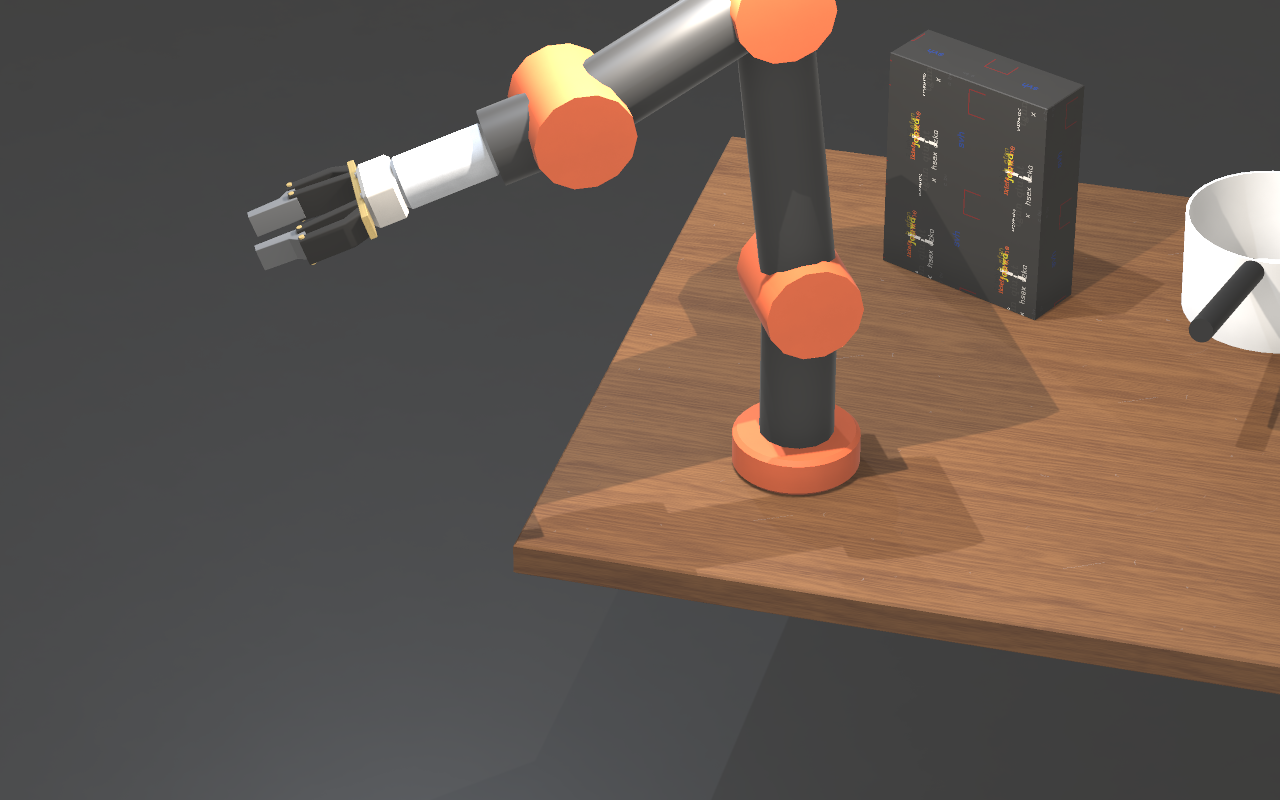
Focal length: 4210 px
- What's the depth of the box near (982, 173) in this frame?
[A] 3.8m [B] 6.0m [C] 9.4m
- A
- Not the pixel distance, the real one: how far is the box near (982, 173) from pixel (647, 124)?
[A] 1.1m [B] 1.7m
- B
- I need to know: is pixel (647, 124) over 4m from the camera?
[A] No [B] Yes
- B
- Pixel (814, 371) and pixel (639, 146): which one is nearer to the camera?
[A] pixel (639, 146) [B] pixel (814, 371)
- B
